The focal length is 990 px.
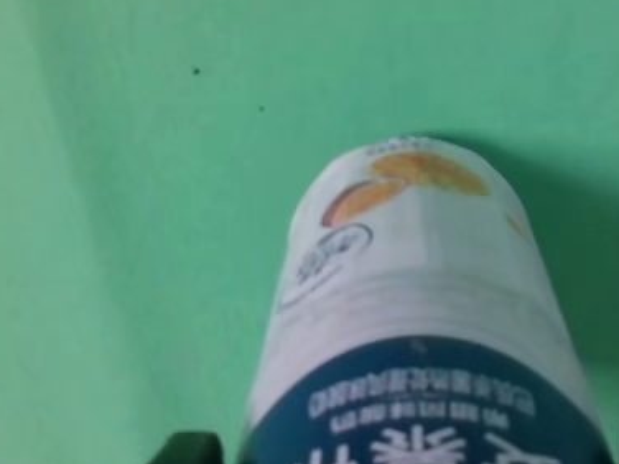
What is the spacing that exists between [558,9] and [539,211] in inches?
1.69

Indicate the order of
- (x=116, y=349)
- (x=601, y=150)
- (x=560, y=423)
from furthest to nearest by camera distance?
(x=116, y=349) > (x=601, y=150) > (x=560, y=423)

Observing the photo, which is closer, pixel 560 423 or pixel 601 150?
pixel 560 423

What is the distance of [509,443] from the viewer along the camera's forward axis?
0.10m

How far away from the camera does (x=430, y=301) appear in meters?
0.12

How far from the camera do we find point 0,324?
248 mm

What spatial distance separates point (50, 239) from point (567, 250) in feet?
0.39

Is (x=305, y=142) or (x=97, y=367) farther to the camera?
(x=97, y=367)

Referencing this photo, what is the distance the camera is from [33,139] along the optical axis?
0.23 meters

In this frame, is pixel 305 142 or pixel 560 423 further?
pixel 305 142

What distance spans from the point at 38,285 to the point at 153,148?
0.05 meters

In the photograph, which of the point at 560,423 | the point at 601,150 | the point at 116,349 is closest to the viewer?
the point at 560,423

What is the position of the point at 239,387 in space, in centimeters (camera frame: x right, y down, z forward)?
(-1.7, 3.7, 24.1)

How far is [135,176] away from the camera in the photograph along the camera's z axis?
0.749 feet

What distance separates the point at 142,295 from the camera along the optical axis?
0.780ft

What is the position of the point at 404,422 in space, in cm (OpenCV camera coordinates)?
(0.9, 1.9, 9.8)

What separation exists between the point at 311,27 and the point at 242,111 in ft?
0.08

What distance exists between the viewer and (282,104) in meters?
0.22

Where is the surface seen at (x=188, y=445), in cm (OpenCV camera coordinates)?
(-1.3, 2.4, 11.2)

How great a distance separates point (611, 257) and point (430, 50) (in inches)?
2.36

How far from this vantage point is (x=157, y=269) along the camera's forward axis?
23.5 centimetres

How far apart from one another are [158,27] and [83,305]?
7.0 centimetres

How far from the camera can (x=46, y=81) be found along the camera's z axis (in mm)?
225
